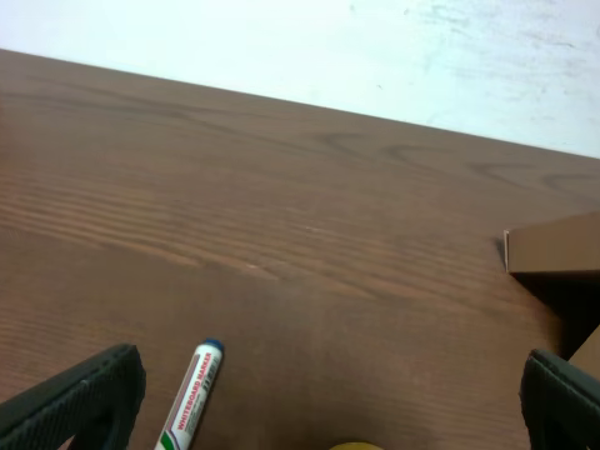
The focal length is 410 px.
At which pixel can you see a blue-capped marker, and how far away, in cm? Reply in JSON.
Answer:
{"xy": [193, 399], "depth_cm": 22.1}

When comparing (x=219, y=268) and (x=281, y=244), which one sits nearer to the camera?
(x=219, y=268)

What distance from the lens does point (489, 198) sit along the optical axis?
0.438m

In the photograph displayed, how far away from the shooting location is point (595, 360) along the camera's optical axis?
0.236 meters

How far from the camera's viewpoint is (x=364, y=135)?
0.525 metres

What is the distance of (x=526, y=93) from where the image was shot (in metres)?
0.518

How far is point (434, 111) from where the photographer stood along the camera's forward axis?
55.6 cm

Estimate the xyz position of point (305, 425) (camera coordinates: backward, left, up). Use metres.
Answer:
(-0.230, -0.003, -0.114)

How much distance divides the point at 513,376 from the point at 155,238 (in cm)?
28.8

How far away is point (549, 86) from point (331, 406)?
0.502 metres

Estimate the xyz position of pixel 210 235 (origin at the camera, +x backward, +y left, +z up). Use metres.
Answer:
(-0.348, 0.074, -0.009)

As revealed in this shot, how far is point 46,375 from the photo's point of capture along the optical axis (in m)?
0.240

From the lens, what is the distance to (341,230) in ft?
1.216

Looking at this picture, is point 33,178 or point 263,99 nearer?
point 33,178

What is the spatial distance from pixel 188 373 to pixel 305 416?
0.072 metres

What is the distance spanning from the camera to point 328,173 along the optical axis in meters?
0.445

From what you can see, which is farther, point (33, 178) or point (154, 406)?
point (33, 178)

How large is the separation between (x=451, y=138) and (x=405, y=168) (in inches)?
5.06
